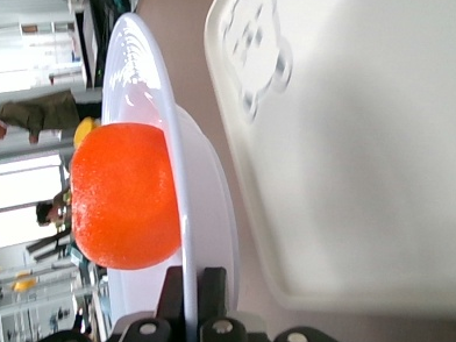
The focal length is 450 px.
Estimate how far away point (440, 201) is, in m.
0.211
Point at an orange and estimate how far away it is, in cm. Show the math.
Location: (125, 206)
Endpoints: (123, 123), (127, 268)
Size in pixels = sqrt((127 - 123)^2 + (268 - 123)^2) = 145 px
Real size: about 6.7 cm
Distance from the camera = focal length * real size / size in pixels = 450 * 6.7 / 145 = 20.8 cm
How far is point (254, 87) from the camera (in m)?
0.380
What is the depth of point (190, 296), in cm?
13.1
